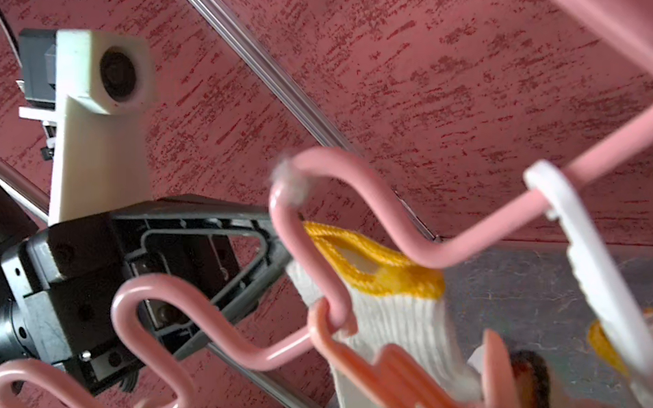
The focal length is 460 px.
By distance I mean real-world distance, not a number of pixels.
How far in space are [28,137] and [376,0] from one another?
565 mm

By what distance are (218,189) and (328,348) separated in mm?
776

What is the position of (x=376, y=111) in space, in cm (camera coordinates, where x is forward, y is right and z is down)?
(78.4, 8.8, -14.3)

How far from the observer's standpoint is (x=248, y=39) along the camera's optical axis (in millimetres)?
878

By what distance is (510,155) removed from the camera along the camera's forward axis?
62.3cm

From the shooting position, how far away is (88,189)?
0.724 ft

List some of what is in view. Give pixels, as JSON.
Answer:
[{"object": "pink clip", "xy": [405, 396]}]

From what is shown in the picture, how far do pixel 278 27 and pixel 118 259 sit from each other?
65.6 centimetres

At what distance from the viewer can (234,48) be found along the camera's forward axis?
2.922 ft

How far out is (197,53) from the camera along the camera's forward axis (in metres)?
0.87

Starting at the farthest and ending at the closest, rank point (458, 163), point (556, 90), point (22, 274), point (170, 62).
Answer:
1. point (170, 62)
2. point (458, 163)
3. point (556, 90)
4. point (22, 274)

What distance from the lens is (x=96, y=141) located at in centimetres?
22.0

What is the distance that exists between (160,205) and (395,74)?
0.52 m

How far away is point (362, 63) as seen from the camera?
705 mm

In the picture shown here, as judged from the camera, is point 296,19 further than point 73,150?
Yes

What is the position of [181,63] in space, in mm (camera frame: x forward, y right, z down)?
(857, -247, -225)

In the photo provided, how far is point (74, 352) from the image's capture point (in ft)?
0.62

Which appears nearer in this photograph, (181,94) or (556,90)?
(556,90)
